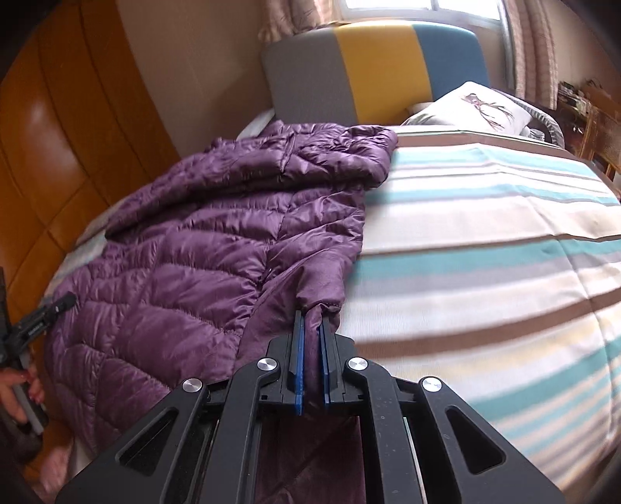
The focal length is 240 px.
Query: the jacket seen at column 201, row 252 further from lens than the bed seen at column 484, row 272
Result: yes
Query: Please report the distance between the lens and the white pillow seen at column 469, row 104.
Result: 21.1 inches
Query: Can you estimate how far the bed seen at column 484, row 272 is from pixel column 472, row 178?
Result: 6.0 inches
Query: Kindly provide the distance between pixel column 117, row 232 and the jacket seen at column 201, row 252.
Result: 10.7 inches
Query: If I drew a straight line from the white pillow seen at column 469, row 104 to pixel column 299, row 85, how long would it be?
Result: 29.1 inches
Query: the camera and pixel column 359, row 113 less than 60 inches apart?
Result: yes
